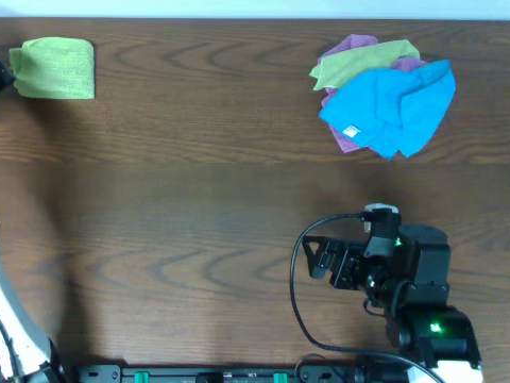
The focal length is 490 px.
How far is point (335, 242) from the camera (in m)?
0.694
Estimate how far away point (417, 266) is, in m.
0.578
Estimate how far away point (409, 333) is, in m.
0.551
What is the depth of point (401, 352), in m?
0.577
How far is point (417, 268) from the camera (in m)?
0.578
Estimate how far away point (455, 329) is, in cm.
54.2
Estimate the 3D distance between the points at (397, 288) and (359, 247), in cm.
8.7
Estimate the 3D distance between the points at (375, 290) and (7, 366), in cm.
50.5
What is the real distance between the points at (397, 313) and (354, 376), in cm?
17.1
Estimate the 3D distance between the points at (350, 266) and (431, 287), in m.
0.128
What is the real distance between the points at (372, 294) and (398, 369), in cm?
12.3
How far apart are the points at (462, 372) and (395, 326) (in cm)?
8.0
